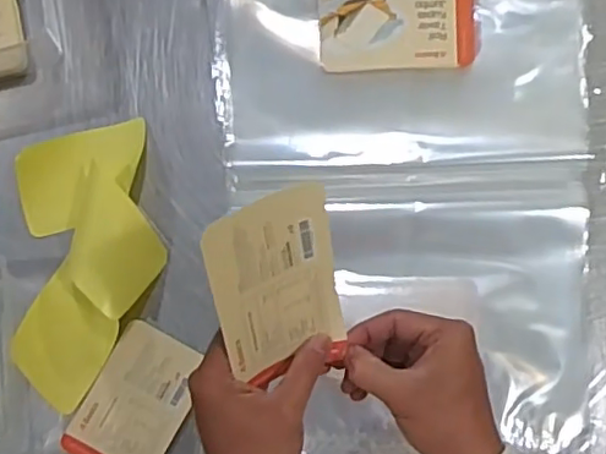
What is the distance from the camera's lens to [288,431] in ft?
1.344

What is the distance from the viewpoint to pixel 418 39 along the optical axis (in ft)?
2.044

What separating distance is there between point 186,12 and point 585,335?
0.464 m

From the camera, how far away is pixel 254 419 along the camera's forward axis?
0.406m

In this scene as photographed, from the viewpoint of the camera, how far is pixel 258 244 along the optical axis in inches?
15.71

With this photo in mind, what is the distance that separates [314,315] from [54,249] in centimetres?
32.9

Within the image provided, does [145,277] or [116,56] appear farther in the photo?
[116,56]

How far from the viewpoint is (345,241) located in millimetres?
606

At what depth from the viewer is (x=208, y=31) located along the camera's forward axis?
2.183 feet

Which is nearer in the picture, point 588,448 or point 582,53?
point 588,448

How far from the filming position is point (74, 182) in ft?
2.044

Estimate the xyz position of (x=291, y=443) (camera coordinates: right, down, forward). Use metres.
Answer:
(-0.007, 0.133, 0.412)

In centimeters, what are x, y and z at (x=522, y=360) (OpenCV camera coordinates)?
(18.5, 11.4, 58.3)

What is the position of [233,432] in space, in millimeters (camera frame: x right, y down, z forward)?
(-42, 125, 409)

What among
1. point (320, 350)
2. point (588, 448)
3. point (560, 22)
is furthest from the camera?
point (560, 22)

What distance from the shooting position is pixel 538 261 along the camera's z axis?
594 millimetres

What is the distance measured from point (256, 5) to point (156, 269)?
0.801 feet

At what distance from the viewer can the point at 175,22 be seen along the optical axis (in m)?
0.673

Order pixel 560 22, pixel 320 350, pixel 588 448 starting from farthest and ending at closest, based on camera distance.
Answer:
pixel 560 22, pixel 588 448, pixel 320 350

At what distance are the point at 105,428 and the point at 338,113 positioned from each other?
343mm

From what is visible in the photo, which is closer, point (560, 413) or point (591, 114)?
point (560, 413)

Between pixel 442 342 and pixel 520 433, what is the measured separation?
0.631 ft

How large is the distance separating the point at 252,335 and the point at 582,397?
318 mm
